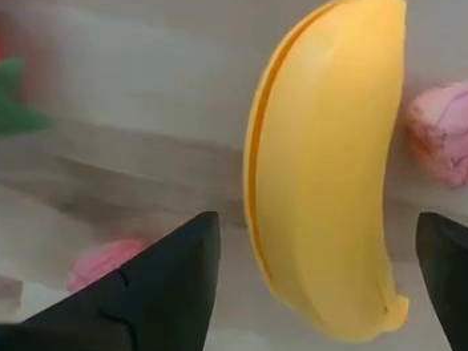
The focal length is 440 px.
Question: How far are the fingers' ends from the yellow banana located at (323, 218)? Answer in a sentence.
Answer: From the end effector fingertips to the yellow banana located at (323, 218) it is 8 mm.

